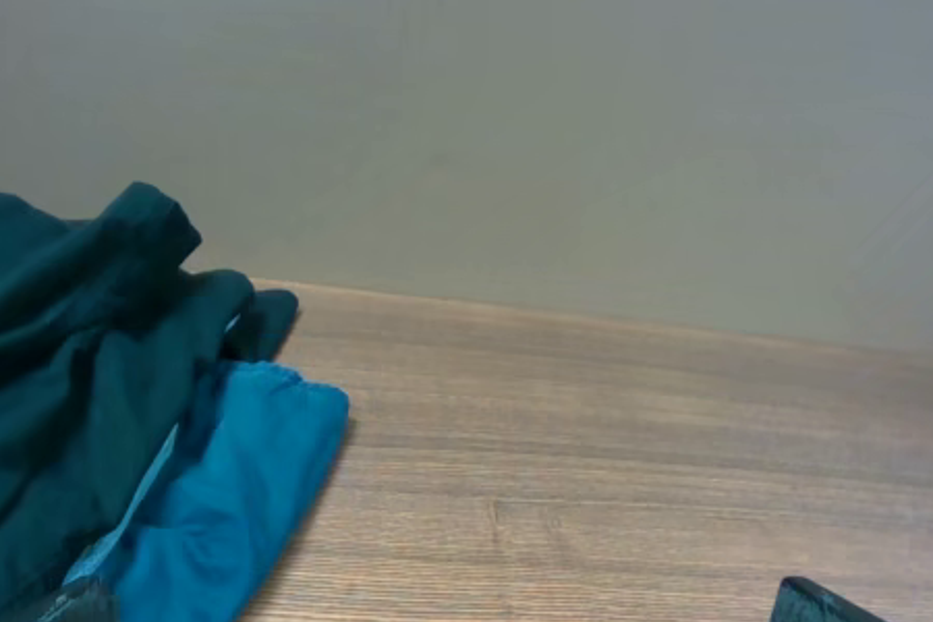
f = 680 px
The gripper must shift which way to line up with the black cloth near (3, 330), left or right?
Answer:
left
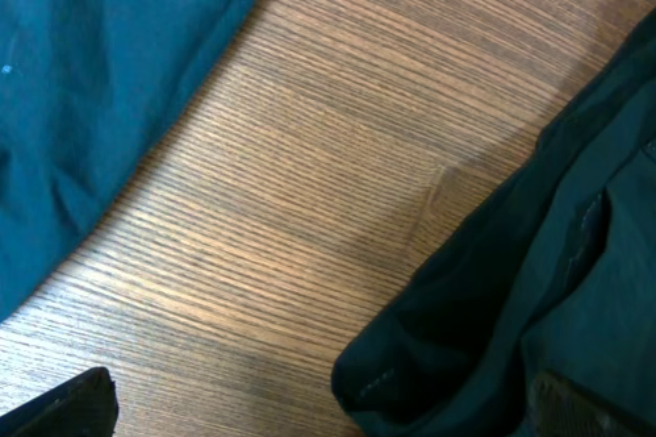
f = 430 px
The gripper must shift which way to line up with the dark cloth near (580, 283), left or right?
Answer:
right
